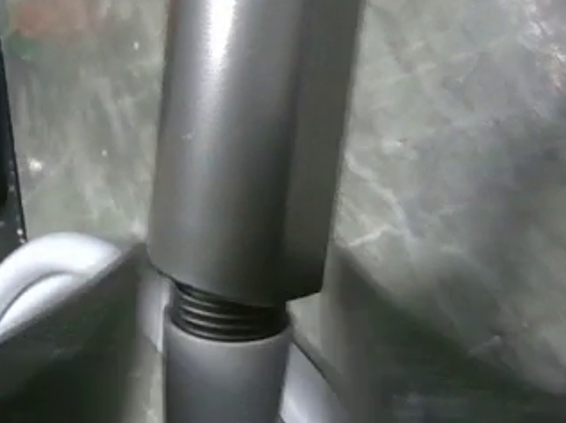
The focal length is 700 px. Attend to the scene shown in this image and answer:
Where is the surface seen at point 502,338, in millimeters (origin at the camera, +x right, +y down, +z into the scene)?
(44, 25, 144)

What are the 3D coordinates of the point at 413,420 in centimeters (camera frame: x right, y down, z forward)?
(1.1, 1.8, 6.2)

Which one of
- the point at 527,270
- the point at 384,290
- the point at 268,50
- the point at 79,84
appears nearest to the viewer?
the point at 268,50

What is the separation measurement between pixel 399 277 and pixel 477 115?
0.041 m

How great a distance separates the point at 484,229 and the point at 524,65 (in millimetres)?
35

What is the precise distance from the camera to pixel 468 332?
0.491ft

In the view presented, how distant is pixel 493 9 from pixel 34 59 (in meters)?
0.253

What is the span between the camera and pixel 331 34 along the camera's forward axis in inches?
3.74

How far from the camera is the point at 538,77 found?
5.53 inches

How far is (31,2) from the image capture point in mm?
343

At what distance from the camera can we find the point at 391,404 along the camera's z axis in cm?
7.1

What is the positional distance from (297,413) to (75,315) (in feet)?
0.285

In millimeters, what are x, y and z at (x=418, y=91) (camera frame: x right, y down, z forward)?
(31, -28, 162)

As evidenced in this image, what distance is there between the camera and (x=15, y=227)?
13.20 inches

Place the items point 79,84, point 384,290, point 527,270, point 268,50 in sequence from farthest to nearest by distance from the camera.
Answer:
point 79,84 > point 384,290 > point 527,270 > point 268,50

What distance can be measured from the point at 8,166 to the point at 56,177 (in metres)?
0.056

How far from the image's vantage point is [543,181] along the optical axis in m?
0.139

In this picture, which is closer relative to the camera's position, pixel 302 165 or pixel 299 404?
pixel 302 165

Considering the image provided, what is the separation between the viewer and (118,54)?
27.2 centimetres

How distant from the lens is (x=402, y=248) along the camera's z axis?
164 millimetres

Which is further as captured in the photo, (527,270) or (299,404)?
(299,404)

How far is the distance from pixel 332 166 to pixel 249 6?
0.026 meters

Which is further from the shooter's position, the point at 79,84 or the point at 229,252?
the point at 79,84
